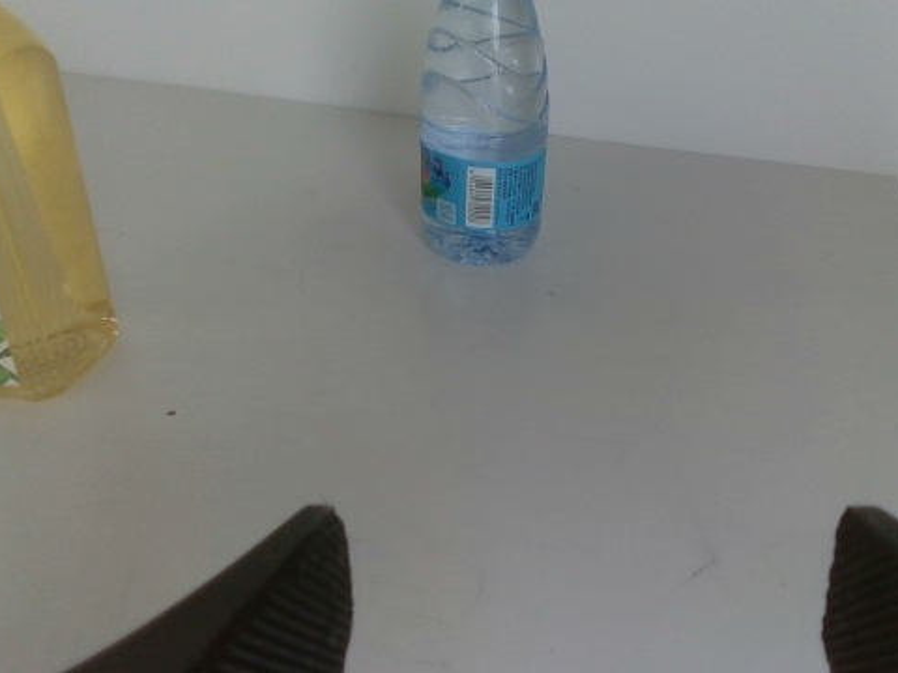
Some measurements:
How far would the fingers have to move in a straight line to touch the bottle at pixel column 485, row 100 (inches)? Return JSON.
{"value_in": 12.4}

